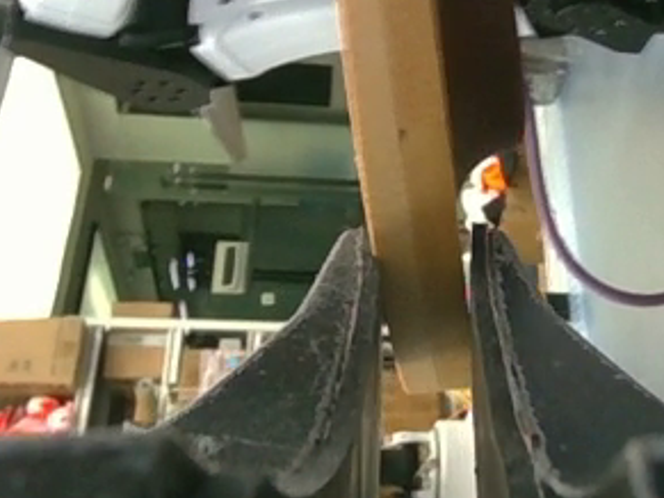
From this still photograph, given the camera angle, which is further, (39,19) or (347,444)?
(39,19)

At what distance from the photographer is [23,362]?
12.525 feet

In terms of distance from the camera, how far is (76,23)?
0.550 metres

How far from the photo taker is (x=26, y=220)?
458.4 centimetres

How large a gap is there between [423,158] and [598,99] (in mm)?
774

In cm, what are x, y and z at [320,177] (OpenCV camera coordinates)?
(-4.6, -36.3, 491.2)

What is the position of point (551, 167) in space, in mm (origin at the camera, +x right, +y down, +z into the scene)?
(235, -87, 1032)

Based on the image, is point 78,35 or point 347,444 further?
point 78,35

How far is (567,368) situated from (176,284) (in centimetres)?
469.1

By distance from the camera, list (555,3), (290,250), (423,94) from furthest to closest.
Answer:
(290,250), (555,3), (423,94)

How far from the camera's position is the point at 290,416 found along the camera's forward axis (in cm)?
8.3

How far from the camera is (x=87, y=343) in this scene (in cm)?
387.2

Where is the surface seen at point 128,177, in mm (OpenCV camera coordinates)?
(-958, -356, 4841)

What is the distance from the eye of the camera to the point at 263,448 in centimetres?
7.6

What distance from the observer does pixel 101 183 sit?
4.990 m

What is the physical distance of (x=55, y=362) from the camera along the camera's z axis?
12.519 ft

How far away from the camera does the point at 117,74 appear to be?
0.578 m

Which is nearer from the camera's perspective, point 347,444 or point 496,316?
point 347,444

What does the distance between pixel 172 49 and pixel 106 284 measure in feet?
14.067

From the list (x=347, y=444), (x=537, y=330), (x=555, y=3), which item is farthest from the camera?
(x=555, y=3)

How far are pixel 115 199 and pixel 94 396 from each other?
1296 mm

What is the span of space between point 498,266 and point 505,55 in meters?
0.042
